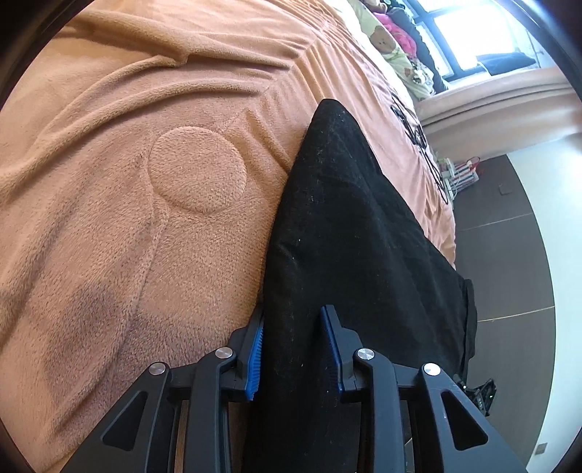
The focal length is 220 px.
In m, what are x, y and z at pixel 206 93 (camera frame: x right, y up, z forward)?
(-0.057, 0.102, 0.114)

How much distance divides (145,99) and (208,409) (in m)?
0.140

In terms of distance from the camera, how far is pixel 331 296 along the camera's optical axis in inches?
4.96

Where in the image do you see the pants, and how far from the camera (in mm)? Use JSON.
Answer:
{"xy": [349, 233], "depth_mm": 144}

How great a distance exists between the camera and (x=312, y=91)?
21.1cm

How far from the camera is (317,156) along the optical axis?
14.4cm

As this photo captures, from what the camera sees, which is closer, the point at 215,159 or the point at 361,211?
the point at 215,159

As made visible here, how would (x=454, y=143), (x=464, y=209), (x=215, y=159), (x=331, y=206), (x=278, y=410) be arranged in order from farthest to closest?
(x=464, y=209), (x=454, y=143), (x=331, y=206), (x=215, y=159), (x=278, y=410)

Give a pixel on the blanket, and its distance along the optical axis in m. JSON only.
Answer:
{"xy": [145, 182], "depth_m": 0.083}

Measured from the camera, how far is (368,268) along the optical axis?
0.148 meters

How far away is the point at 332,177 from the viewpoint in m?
0.144

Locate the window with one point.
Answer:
[473,33]

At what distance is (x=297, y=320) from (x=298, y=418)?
52 millimetres

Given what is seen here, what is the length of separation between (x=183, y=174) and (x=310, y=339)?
0.104 metres

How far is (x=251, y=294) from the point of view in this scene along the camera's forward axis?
0.369 feet

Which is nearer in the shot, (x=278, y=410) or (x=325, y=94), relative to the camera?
(x=278, y=410)

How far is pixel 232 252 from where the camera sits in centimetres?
11.0

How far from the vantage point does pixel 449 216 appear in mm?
549

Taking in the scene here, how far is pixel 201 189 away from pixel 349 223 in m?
0.094

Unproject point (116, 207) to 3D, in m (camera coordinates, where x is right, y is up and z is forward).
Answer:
(-0.074, 0.018, 0.072)
